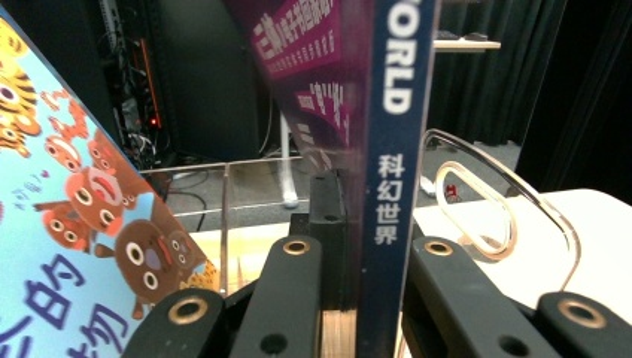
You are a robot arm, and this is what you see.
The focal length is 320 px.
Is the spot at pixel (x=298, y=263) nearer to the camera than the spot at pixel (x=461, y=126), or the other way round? the spot at pixel (x=298, y=263)
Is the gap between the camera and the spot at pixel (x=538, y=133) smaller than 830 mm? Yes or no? no
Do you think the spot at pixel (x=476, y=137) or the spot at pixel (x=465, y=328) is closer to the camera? the spot at pixel (x=465, y=328)
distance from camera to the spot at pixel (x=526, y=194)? about 172 mm
